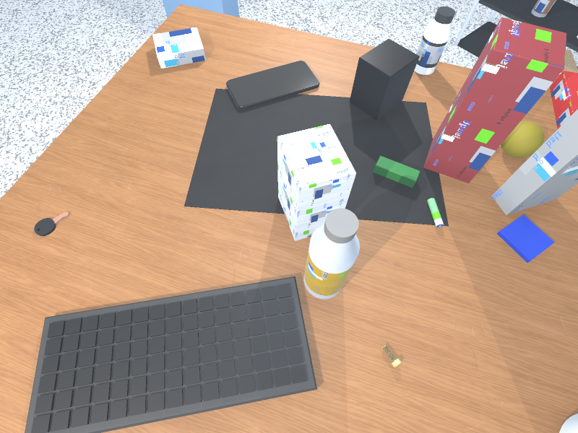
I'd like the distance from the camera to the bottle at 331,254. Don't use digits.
Thirty-two centimetres
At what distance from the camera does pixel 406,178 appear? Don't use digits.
Fifty centimetres
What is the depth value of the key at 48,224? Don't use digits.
Forty-seven centimetres
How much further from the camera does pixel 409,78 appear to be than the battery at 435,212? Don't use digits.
Eight centimetres
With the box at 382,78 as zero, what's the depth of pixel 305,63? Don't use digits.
Twelve centimetres
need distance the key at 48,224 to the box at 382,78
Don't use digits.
Fifty-three centimetres
